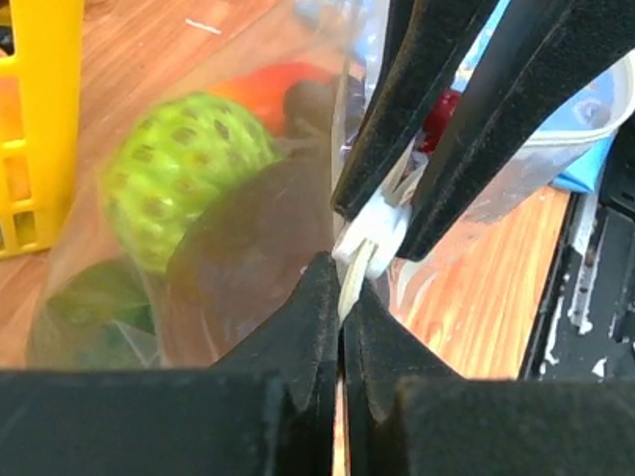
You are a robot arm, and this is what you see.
Pick the farther one: the point at <121, 134> or the point at <223, 128>. the point at <121, 134>
Pick the farther one: the point at <52, 148> or the point at <52, 236>. the point at <52, 236>
Pick the farther one: the point at <445, 311> or the point at <455, 461>. the point at <445, 311>
